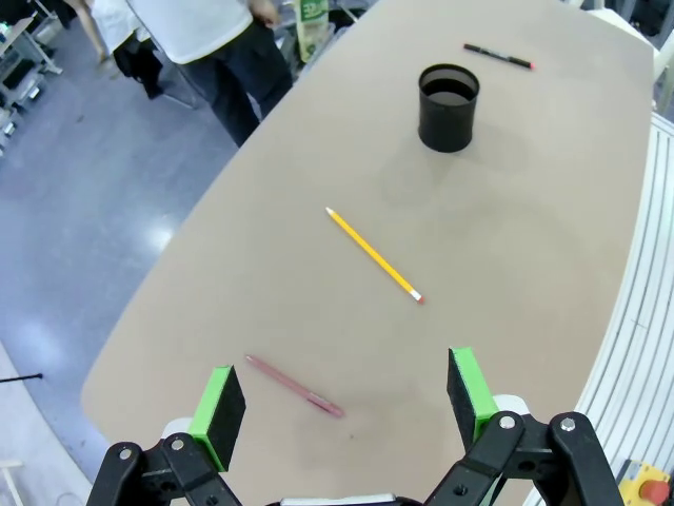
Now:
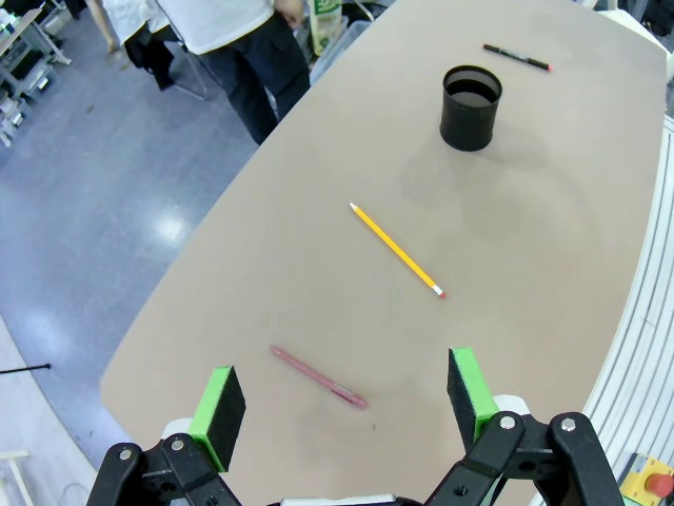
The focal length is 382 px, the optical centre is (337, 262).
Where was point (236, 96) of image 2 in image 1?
[219, 105]
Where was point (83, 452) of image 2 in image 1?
[76, 462]
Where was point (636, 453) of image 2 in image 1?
[630, 460]
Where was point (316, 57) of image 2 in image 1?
[303, 64]
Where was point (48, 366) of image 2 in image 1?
[40, 376]
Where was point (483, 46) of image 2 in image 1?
[464, 46]
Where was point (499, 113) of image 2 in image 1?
[478, 112]
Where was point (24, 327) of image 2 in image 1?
[16, 337]
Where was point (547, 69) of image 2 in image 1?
[529, 67]
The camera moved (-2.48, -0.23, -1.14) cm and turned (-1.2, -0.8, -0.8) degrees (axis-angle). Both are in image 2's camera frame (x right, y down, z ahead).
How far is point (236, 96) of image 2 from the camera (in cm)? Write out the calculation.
Match in image 1: (219, 105)
Lens distortion: too large to triangulate
Estimated depth ≈ 128.1 cm
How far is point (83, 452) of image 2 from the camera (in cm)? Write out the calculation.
Match in image 1: (76, 462)
Lens distortion: too large to triangulate
Estimated depth ≈ 148.7 cm
